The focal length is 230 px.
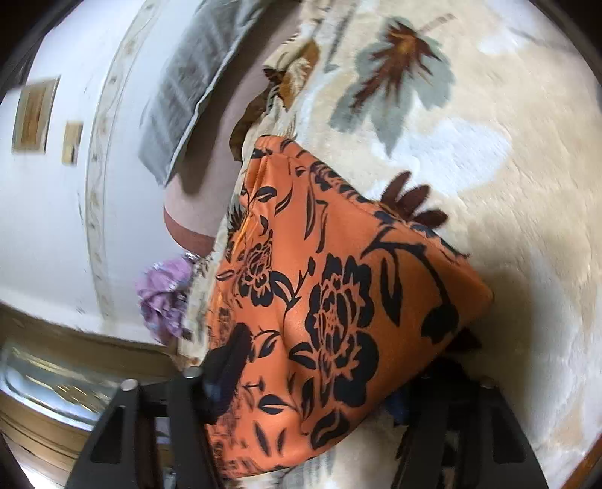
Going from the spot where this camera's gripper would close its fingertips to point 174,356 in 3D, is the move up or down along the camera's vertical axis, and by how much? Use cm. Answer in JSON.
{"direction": "down", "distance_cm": 32.6}

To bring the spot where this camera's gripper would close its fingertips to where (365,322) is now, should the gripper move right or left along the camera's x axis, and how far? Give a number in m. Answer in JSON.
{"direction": "right", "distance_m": 0.023}

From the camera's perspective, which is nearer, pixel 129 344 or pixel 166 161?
pixel 166 161

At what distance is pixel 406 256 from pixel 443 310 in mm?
23

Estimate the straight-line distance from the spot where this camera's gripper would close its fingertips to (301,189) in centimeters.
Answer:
9.6

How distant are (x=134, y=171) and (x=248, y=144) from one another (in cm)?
55.9

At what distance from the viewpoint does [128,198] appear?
66.5 cm

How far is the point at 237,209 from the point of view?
0.409 meters

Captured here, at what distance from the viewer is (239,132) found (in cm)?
40.0

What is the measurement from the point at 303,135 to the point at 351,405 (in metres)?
0.246

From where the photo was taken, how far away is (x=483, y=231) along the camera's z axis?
0.074m

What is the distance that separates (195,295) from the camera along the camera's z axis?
0.600m

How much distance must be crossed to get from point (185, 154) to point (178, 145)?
2.21 inches

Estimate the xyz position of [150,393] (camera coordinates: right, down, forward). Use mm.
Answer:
(-60, 50, 63)

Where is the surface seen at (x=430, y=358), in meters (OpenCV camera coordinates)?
(0.044, 0.033, 0.067)

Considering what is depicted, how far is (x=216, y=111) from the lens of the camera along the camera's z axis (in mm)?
378

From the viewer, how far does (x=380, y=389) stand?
0.249 feet

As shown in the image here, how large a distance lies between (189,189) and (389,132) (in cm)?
50.1

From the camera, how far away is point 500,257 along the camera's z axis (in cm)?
6.6

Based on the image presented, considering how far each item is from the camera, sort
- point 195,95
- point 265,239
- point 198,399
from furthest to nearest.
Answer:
point 195,95, point 265,239, point 198,399

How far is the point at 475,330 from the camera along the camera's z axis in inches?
2.76

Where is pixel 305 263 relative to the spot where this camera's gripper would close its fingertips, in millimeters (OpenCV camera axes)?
(-1, -36, 13)

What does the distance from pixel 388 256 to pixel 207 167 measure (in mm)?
497

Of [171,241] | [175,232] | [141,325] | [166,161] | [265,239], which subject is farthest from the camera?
[141,325]

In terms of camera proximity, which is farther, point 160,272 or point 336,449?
point 160,272

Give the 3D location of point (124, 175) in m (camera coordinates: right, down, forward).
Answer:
(-0.667, -0.325, 0.606)

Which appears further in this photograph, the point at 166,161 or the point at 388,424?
the point at 166,161
